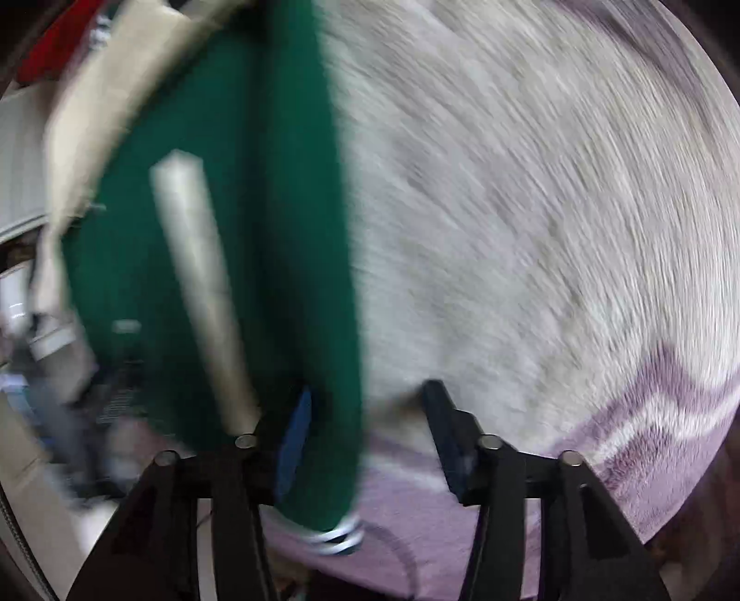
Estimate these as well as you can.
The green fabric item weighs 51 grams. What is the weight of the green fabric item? 51 grams
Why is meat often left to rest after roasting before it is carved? Resting helps the meat hold on to its juices when it is cut.
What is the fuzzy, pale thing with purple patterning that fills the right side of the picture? A blanket or rug
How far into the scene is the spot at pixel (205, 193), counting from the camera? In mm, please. 83 millimeters
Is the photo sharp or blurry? Blurry
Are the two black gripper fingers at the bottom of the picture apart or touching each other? Apart
